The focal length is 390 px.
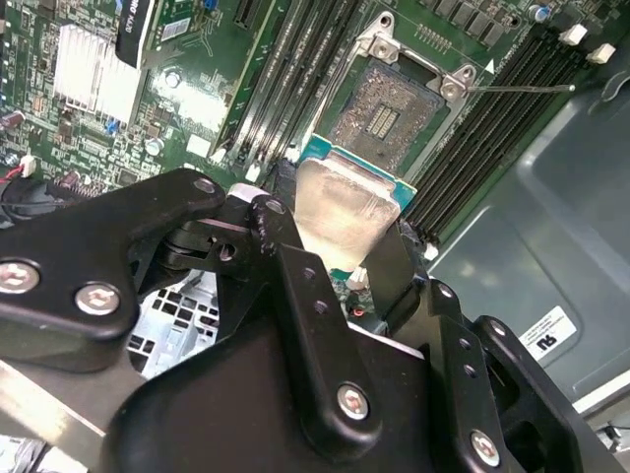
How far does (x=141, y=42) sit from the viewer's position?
6.01 inches

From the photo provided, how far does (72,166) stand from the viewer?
25.9cm

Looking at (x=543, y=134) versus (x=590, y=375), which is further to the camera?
(x=543, y=134)

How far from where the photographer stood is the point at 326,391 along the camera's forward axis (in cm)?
6.1

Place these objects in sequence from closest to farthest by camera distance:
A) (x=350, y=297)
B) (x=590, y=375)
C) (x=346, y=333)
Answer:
(x=346, y=333) → (x=590, y=375) → (x=350, y=297)

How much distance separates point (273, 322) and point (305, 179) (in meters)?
0.07

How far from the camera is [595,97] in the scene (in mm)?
218

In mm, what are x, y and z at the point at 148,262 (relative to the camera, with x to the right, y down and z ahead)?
(-38, 6, 91)

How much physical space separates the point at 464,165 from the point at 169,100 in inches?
7.40

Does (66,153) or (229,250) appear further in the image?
(66,153)

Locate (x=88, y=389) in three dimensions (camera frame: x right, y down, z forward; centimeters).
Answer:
(-3.3, 2.3, 5.7)

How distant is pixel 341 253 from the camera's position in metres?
0.16

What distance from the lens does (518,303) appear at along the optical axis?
0.21 m

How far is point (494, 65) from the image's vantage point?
0.717ft

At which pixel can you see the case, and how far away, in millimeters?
[556, 197], 214 millimeters

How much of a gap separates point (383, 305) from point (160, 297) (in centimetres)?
24.0

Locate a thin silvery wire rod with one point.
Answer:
(521, 88)

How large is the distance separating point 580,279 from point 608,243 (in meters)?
0.02

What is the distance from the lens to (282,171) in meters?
0.14
